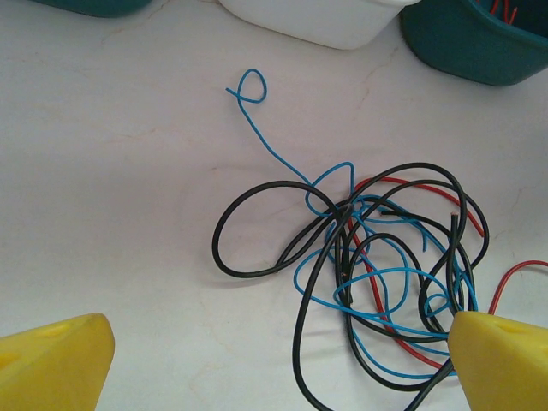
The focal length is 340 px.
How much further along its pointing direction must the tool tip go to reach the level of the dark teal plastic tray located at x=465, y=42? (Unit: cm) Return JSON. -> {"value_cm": 22.3}
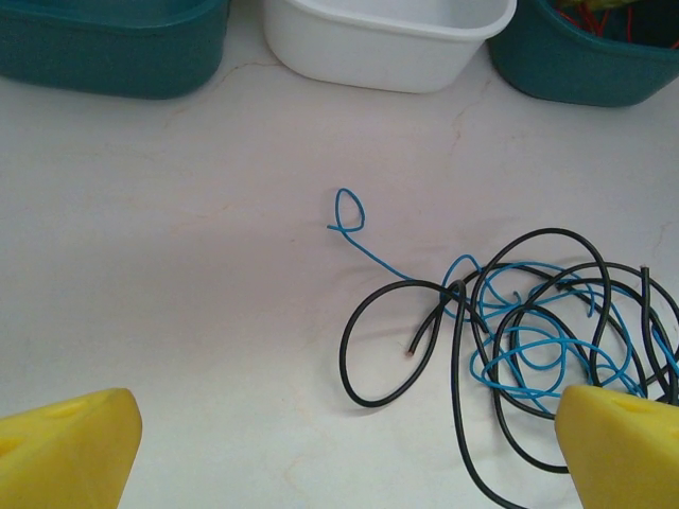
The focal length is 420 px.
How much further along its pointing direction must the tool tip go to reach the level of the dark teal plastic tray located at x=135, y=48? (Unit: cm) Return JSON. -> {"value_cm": 15.8}
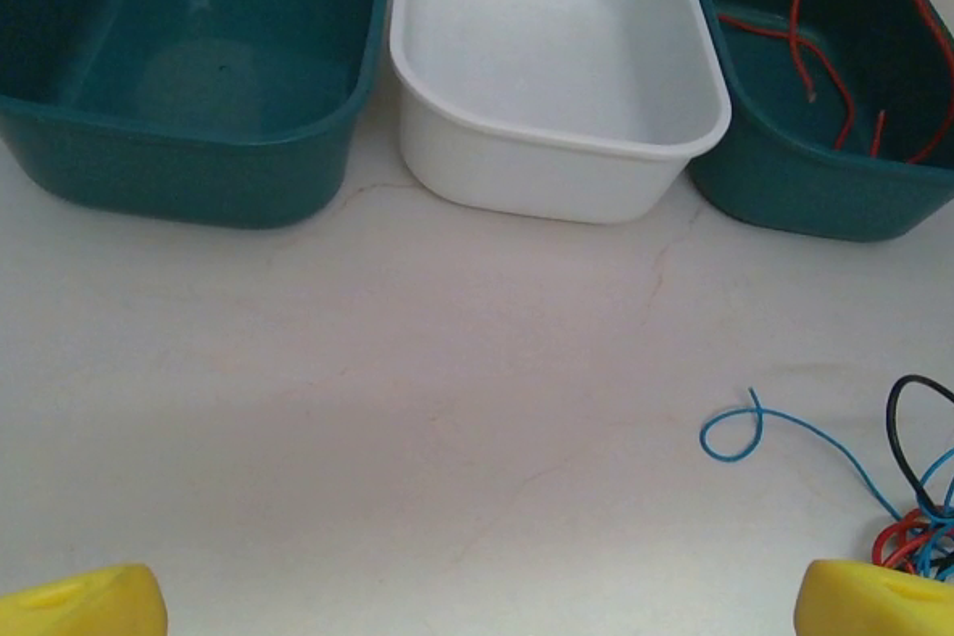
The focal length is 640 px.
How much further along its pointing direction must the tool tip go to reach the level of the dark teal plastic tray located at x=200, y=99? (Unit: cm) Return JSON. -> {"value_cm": 28.0}
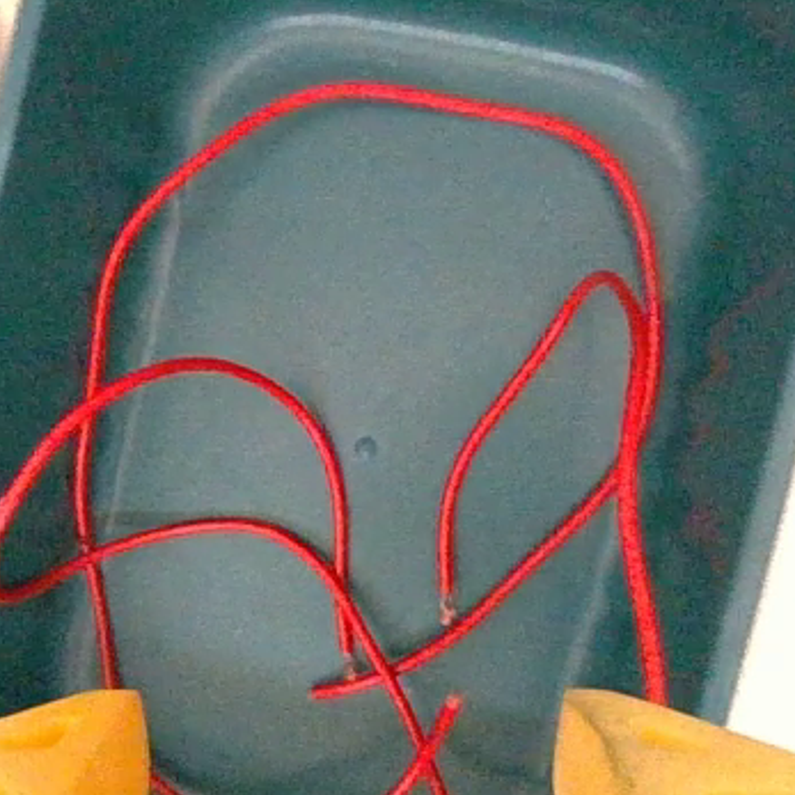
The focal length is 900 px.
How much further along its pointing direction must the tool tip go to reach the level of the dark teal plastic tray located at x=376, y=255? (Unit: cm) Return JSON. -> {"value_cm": 15.7}
